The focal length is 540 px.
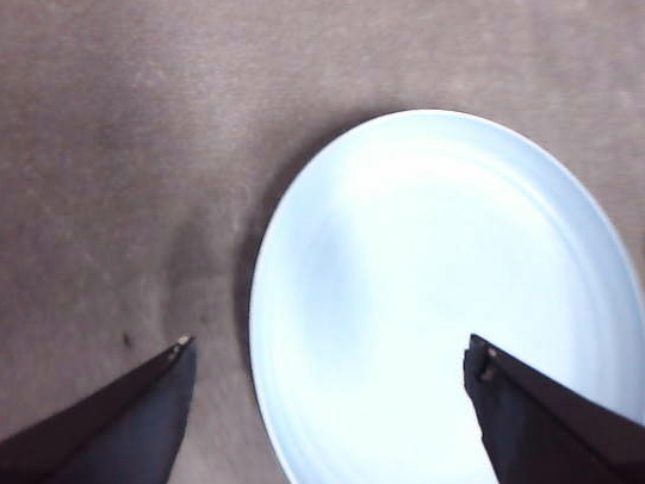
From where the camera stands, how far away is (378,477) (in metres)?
0.221

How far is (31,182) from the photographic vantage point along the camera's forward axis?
0.680 feet

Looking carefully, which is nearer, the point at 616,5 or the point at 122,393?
the point at 122,393

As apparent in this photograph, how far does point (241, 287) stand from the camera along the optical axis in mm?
226

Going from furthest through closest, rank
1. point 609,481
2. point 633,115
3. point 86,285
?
point 633,115
point 86,285
point 609,481

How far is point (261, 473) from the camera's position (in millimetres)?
211

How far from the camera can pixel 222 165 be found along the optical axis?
9.29 inches

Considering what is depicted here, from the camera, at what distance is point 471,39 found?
30.7cm

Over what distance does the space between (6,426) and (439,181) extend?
20.5 cm

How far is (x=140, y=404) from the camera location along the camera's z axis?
10.1 cm

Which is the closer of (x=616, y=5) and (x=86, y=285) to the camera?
(x=86, y=285)

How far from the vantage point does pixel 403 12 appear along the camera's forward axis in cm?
29.5

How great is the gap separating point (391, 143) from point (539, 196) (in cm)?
9.1

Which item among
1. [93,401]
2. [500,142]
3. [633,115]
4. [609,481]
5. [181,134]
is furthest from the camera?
[633,115]

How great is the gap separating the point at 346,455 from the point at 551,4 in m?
0.296

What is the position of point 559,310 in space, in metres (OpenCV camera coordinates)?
(0.121, 0.035, 0.274)

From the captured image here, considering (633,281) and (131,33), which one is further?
(633,281)

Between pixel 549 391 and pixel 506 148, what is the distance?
0.199m

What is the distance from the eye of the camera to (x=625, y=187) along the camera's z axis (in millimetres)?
322

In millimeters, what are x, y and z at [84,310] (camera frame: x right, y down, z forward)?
(-88, 25, 202)

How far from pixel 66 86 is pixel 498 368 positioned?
19.8cm

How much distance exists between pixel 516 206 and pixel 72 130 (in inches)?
8.29

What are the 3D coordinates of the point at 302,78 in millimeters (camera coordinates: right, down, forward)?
(-10, -79, 261)
